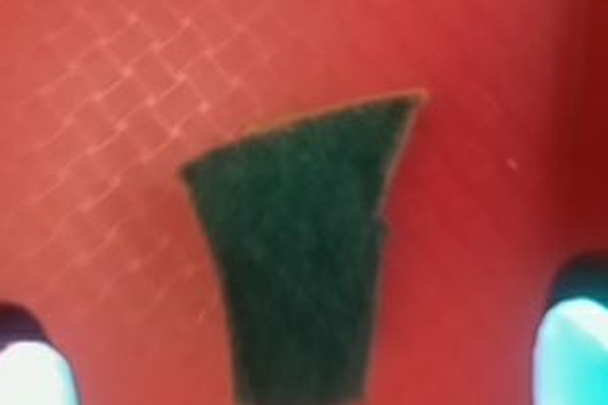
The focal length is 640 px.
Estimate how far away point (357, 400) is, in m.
0.11
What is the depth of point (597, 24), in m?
0.14
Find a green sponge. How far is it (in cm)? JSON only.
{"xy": [291, 194], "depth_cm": 10.9}
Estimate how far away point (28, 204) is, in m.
0.14
